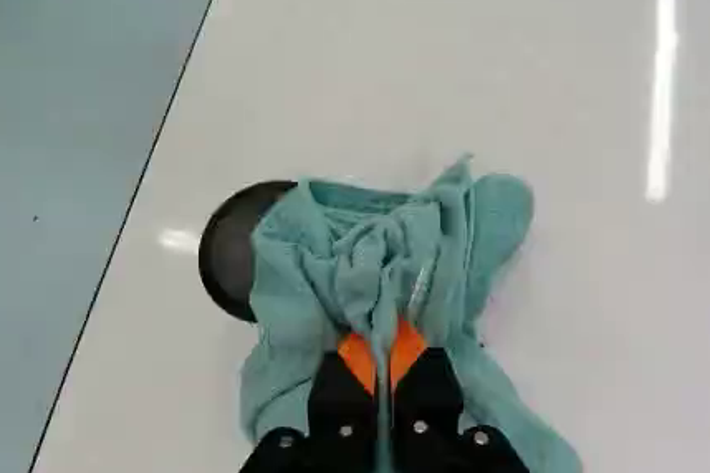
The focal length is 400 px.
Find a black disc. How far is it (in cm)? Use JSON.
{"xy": [225, 253], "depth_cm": 23.5}
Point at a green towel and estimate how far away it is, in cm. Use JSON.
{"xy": [343, 253], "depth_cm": 17.6}
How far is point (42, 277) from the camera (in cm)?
105.1
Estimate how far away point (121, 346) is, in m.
0.22
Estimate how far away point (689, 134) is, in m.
0.25
